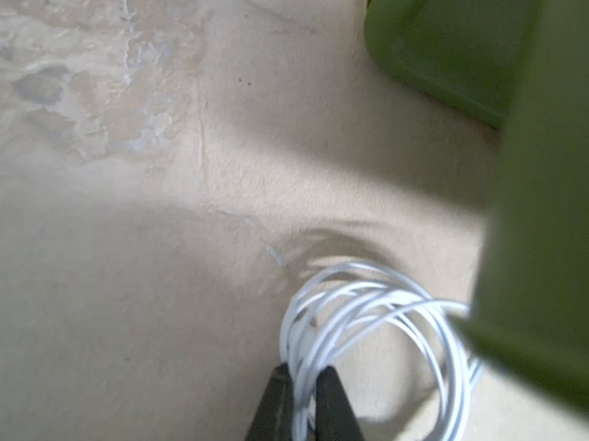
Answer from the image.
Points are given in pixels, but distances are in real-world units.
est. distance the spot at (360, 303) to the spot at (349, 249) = 1.9 cm
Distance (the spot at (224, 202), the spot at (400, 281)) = 6.8 cm
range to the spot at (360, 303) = 9.9 cm
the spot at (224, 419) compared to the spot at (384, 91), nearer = the spot at (224, 419)
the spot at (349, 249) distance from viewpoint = 11.0 cm
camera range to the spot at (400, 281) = 10.9 cm
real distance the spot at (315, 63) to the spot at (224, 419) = 12.2 cm
